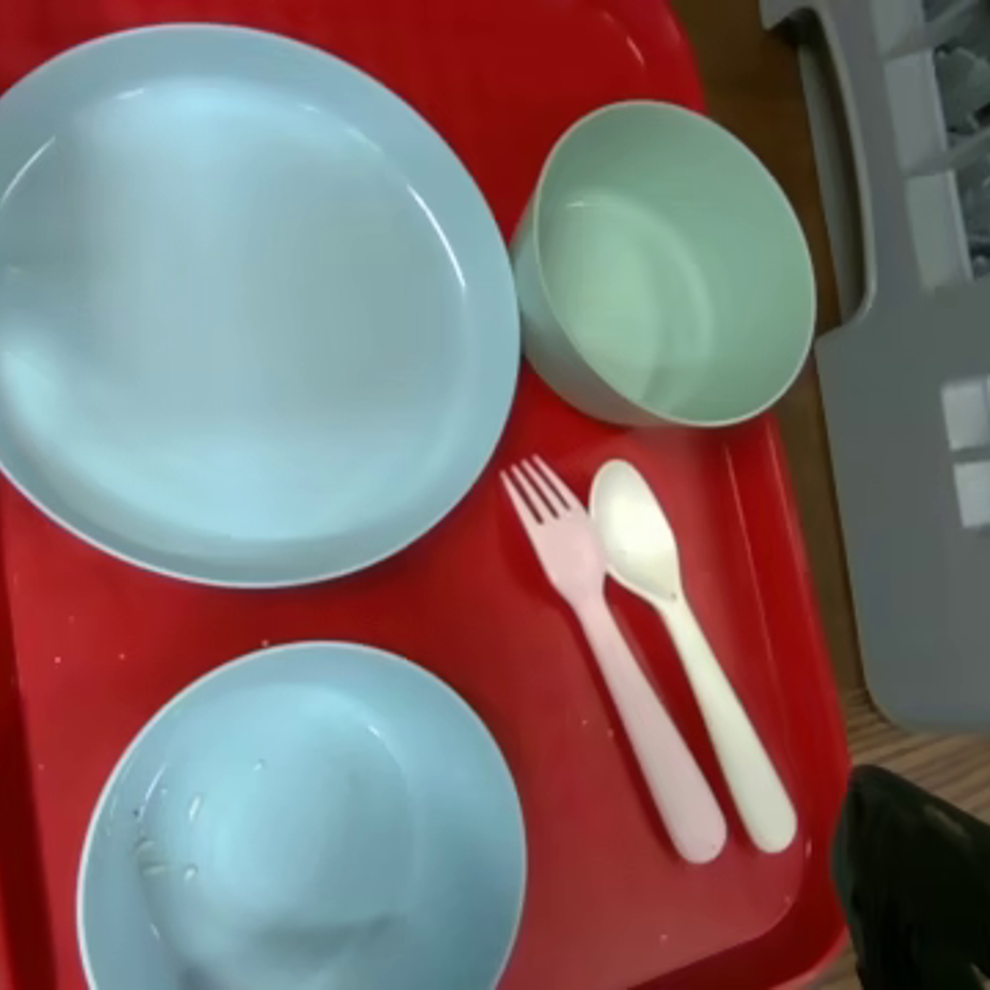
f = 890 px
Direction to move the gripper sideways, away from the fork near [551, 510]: left.
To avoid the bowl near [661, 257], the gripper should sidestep left.
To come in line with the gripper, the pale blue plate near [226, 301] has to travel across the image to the right.
